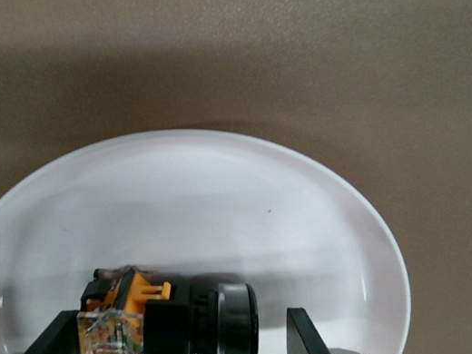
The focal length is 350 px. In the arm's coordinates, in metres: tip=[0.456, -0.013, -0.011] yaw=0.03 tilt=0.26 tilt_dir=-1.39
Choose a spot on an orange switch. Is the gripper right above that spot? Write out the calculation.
Orange switch: pixel (163, 329)
Where the gripper would land: (183, 315)
Offset right in the picture: about -0.005 m
Offset up in the picture: about 0.021 m, after correcting for the viewing angle (in raw pixels, the point is below the landing spot)
Picture right, in the arm's axes = (cos(yaw), sin(yaw)) = (cos(0.03), sin(0.03)) = (1.000, 0.030)
Picture up, in the arm's axes = (-sin(yaw), cos(yaw)) = (-0.030, 1.000)
Move = offset right * picture right + offset up * picture up = -0.005 * (1.000, 0.030) + 0.021 * (-0.030, 1.000) = (-0.006, 0.021) m
Goal = tip + move = (0.456, -0.013) + (-0.006, 0.021) = (0.450, 0.008) m
Length of the move = sqrt((-0.006)^2 + 0.021^2) = 0.022 m
Lined up (within 0.02 m)? 0.022 >= 0.02, so no
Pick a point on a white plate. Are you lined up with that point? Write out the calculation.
White plate: pixel (186, 195)
Where the gripper would land: (183, 315)
Offset right in the picture: about 0.004 m
Offset up in the picture: about 0.062 m
Picture right, in the arm's axes = (cos(yaw), sin(yaw)) = (cos(0.03), sin(0.03)) = (1.000, 0.030)
Picture up, in the arm's axes = (-sin(yaw), cos(yaw)) = (-0.030, 1.000)
Move = offset right * picture right + offset up * picture up = 0.004 * (1.000, 0.030) + 0.062 * (-0.030, 1.000) = (0.002, 0.062) m
Goal = tip + move = (0.456, -0.013) + (0.002, 0.062) = (0.458, 0.049) m
Length of the move = sqrt(0.002^2 + 0.062^2) = 0.062 m
Lined up (within 0.02 m)? 0.062 >= 0.02, so no
